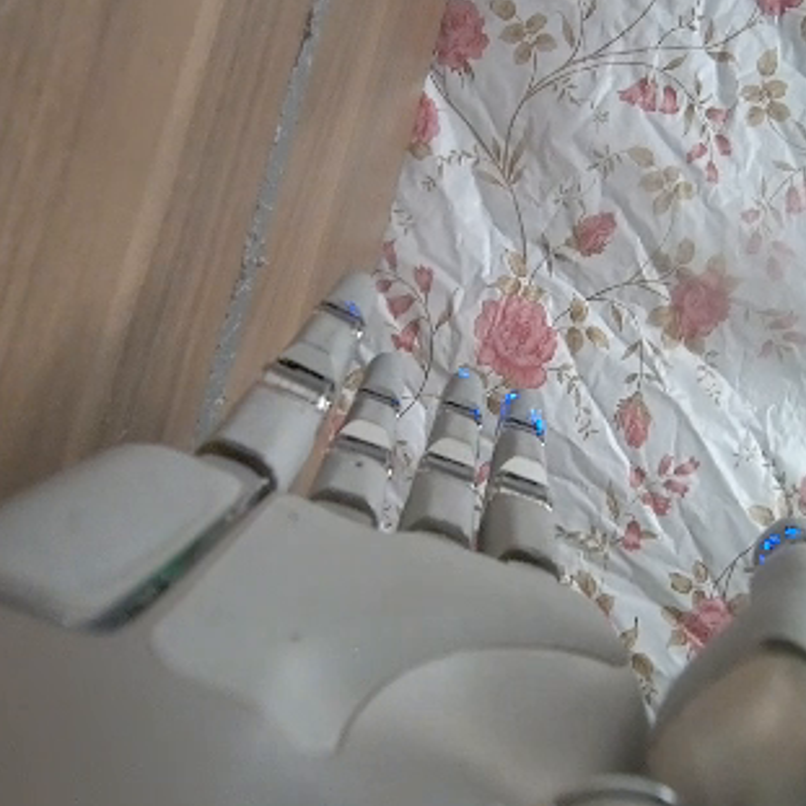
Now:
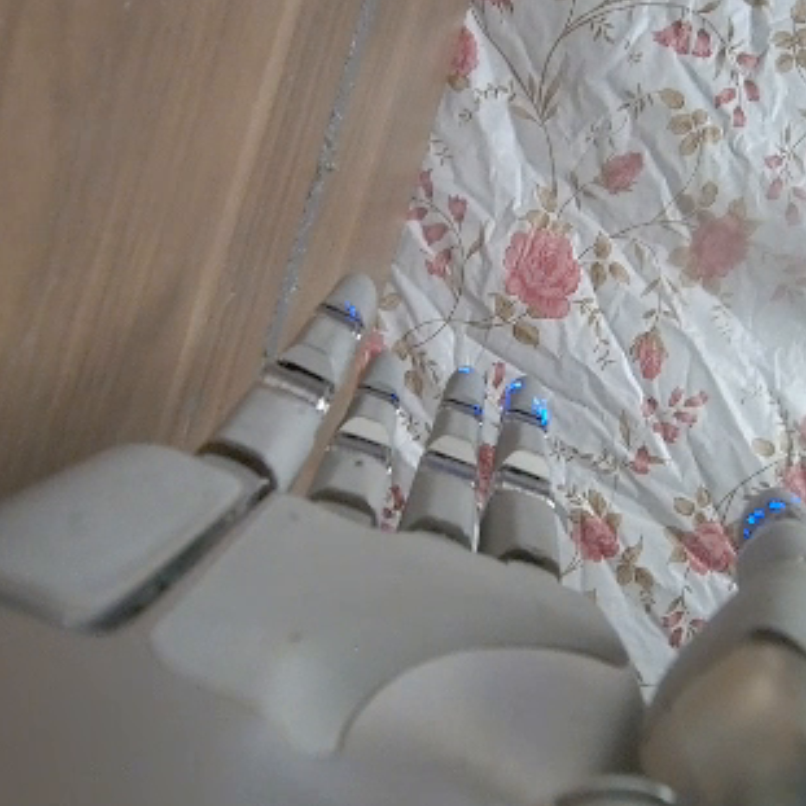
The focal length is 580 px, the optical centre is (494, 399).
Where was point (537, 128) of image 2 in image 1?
[504, 192]
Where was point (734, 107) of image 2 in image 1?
[706, 162]
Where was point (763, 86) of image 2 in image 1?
[734, 140]
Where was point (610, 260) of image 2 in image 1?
[587, 324]
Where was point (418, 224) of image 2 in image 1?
[382, 296]
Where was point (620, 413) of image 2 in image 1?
[606, 485]
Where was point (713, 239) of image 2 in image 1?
[694, 297]
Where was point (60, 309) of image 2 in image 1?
out of view
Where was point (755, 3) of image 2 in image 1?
[720, 58]
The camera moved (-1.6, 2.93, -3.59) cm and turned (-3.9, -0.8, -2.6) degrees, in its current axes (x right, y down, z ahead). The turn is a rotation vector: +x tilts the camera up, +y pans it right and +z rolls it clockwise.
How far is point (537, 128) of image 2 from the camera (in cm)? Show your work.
Same point in image 1: (504, 192)
Lens distortion: small, but non-square pixels can throw off triangulation
Depth by eye ≈ 55.8 cm
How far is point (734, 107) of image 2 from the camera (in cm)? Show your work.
Same point in image 1: (706, 162)
Lens distortion: small, but non-square pixels can throw off triangulation
Depth by eye ≈ 54.9 cm
